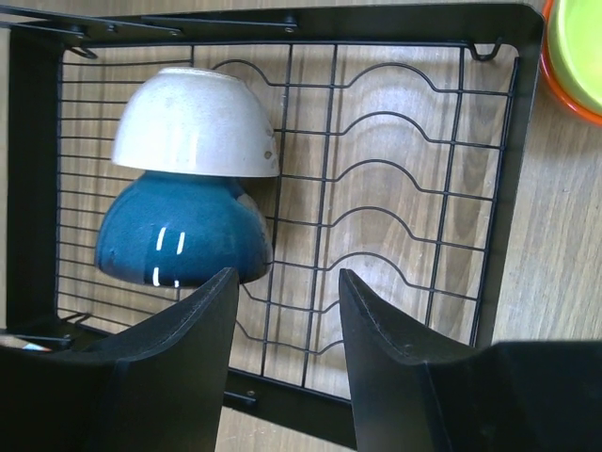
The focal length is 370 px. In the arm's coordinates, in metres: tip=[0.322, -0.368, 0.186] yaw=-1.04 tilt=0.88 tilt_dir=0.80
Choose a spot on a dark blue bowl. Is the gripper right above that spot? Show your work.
Dark blue bowl: pixel (179, 240)
Spot straight below the gripper: (357, 245)
Gap right in the picture ≈ -0.086 m
Gap up in the picture ≈ 0.010 m
Picture right, in the arm's axes = (cos(yaw), sin(yaw)) = (cos(-1.04), sin(-1.04)) = (0.506, -0.862)
Picture up, in the arm's axes = (-sin(yaw), cos(yaw)) = (0.862, 0.506)
Move = gap right * picture right + gap up * picture up = -0.086 * (0.506, -0.862) + 0.010 * (0.862, 0.506) = (-0.035, 0.079) m
Goal = tip + move = (0.322, -0.368) + (-0.035, 0.079) = (0.287, -0.289) m
Distance to move = sqrt((-0.035)^2 + 0.079^2) = 0.086 m
Lined up (within 0.02 m)? 0.086 >= 0.02, so no
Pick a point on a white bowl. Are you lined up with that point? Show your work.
White bowl: pixel (196, 122)
Spot straight below the gripper: (357, 245)
Gap right in the picture ≈ -0.075 m
Gap up in the picture ≈ 0.079 m
Picture right, in the arm's axes = (cos(yaw), sin(yaw)) = (cos(-1.04), sin(-1.04)) = (0.506, -0.862)
Picture up, in the arm's axes = (-sin(yaw), cos(yaw)) = (0.862, 0.506)
Move = gap right * picture right + gap up * picture up = -0.075 * (0.506, -0.862) + 0.079 * (0.862, 0.506) = (0.030, 0.105) m
Goal = tip + move = (0.322, -0.368) + (0.030, 0.105) = (0.352, -0.263) m
Distance to move = sqrt(0.030^2 + 0.105^2) = 0.109 m
Lined up (within 0.02 m)? 0.109 >= 0.02, so no
